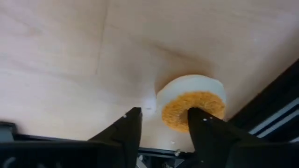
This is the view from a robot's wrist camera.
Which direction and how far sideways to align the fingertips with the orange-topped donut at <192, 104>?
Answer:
Measured left/right from the fingertips, the orange-topped donut at <192, 104> sits 17 mm to the right.
